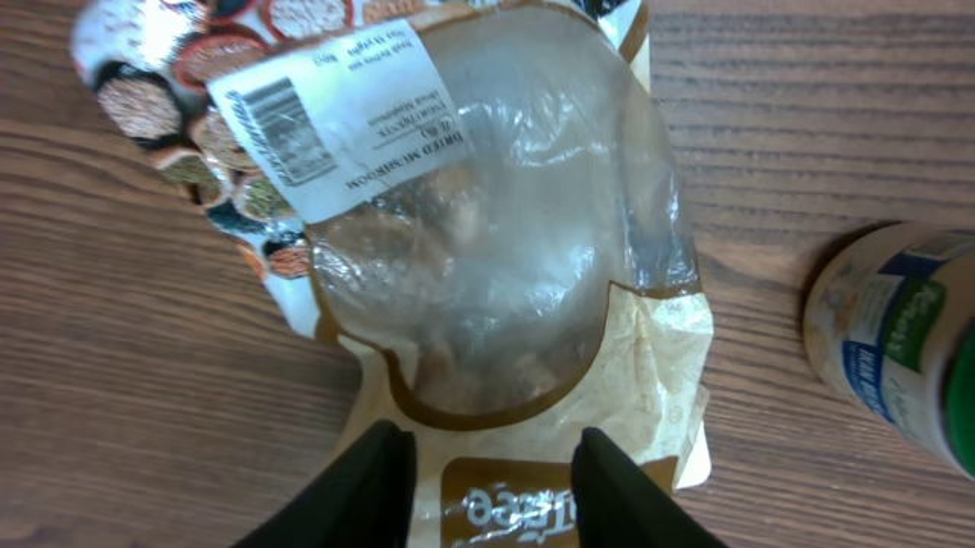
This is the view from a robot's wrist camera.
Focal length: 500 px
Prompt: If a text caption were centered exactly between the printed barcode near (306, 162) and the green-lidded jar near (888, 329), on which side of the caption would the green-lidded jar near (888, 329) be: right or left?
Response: Right.

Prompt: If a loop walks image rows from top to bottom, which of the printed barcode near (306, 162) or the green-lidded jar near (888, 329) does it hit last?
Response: The green-lidded jar.

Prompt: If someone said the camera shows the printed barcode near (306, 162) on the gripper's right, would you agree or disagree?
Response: Disagree.

